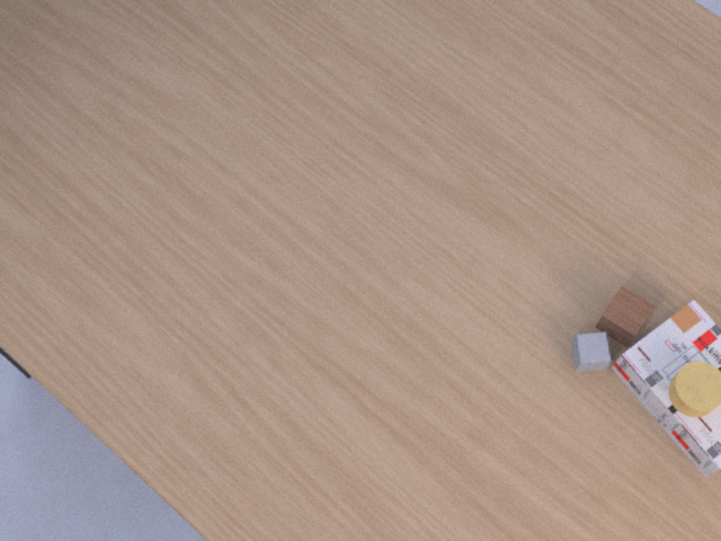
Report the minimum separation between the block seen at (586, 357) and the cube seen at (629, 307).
0.8 cm
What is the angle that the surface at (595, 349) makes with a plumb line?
90 deg
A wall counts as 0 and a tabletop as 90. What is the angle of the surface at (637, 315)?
90 deg
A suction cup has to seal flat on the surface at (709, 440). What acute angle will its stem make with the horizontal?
90 deg
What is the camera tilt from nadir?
21 deg
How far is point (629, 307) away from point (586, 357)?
6.4 cm
